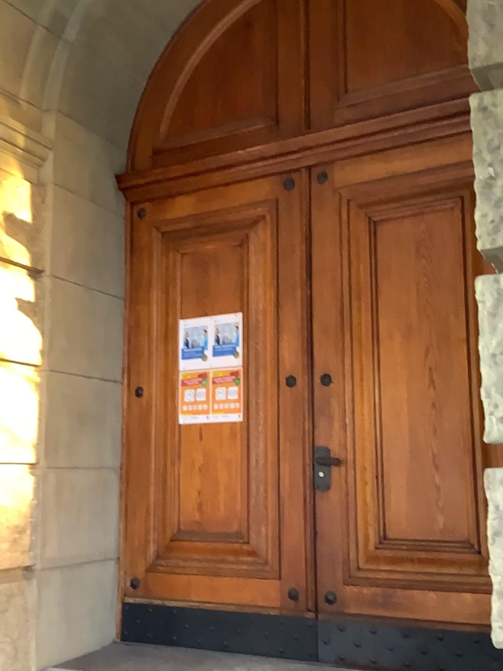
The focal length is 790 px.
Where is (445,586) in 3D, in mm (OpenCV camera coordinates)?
(901, 1165, 3616)

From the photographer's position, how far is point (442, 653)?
355cm

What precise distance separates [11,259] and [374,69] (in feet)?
7.03

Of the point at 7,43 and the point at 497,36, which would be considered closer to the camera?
the point at 497,36

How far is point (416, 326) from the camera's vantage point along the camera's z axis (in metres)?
3.89

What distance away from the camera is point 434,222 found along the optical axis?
3.92 meters

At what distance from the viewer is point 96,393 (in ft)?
14.7

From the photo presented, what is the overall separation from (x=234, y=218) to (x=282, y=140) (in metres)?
0.51

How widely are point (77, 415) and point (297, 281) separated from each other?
4.58 ft

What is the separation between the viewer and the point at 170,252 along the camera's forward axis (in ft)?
15.3

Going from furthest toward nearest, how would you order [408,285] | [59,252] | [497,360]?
[59,252] > [408,285] > [497,360]

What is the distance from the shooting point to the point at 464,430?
12.0ft

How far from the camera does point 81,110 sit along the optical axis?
15.2 feet

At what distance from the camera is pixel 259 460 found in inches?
165

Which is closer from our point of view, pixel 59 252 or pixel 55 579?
pixel 55 579

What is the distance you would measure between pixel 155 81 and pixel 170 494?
98.9 inches

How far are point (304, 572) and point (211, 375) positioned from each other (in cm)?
118

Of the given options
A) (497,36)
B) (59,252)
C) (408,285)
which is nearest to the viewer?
(497,36)

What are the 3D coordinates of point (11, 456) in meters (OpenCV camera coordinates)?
(-1.18, 0.60, 3.87)

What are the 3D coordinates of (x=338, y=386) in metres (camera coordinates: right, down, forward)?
(0.44, 0.26, 4.04)

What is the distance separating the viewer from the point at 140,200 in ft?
15.8

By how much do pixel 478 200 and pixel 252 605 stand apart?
2.70m
